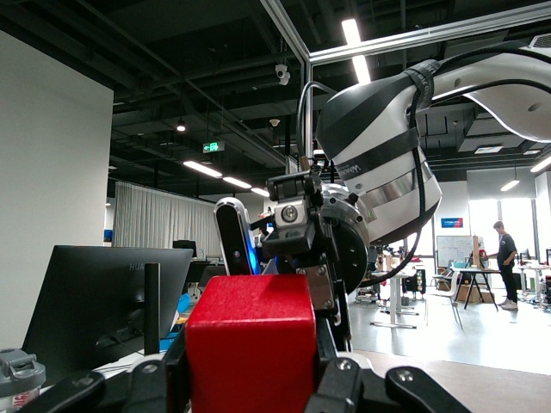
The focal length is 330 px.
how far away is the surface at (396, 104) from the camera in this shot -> ~32.1 cm
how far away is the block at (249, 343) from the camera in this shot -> ~11.8 cm
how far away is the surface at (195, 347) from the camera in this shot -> ~11.9 cm
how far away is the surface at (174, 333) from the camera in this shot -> ~128.4 cm
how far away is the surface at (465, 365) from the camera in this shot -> ~113.9 cm
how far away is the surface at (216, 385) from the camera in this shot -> ~12.0 cm
